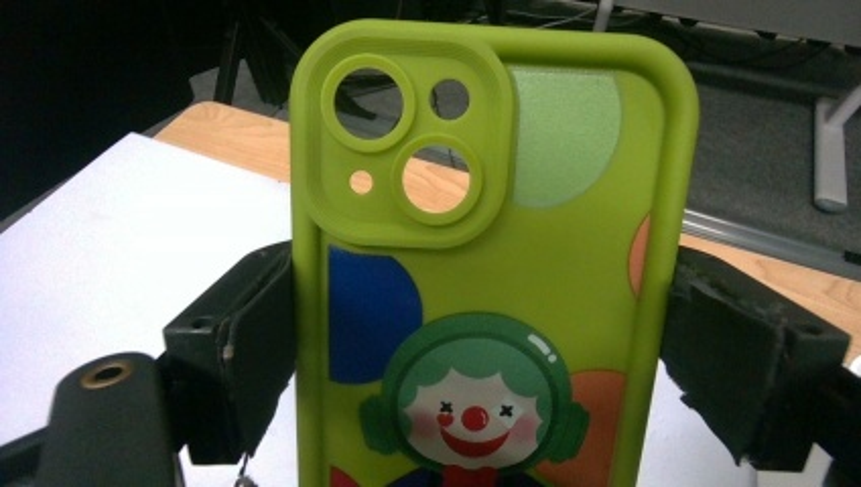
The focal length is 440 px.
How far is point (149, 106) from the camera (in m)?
1.213
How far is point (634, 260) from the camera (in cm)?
7.9
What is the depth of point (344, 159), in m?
0.077
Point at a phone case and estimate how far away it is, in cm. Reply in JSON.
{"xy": [482, 268], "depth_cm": 8.0}
